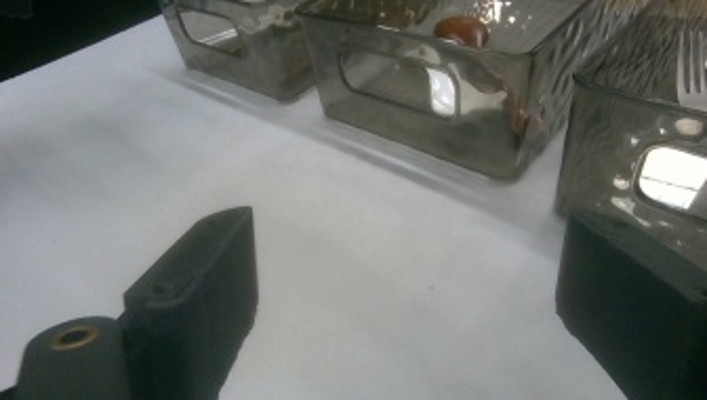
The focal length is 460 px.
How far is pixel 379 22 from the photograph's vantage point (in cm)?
36.2

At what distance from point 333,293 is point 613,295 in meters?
0.15

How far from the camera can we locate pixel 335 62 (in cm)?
28.3

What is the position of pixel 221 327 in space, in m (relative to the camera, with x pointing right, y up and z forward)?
(-0.020, -0.019, 0.070)

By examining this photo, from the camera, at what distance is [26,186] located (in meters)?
0.33

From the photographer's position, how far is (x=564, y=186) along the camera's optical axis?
0.21m

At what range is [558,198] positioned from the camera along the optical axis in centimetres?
22.2

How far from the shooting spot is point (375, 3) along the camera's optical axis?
14.05 inches

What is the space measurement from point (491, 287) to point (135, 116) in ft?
1.03

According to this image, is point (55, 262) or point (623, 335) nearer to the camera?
point (623, 335)

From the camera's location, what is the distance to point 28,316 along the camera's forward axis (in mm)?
238

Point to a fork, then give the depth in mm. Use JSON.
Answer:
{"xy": [701, 62], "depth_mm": 304}

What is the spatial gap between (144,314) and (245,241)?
2.5 cm

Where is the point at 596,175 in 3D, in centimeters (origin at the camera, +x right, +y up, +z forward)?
(10.7, 1.1, 19.7)

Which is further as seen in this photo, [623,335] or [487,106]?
[487,106]

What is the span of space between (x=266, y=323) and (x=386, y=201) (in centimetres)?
9.4

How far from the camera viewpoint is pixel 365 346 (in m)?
0.20

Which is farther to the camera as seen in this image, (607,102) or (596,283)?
(607,102)
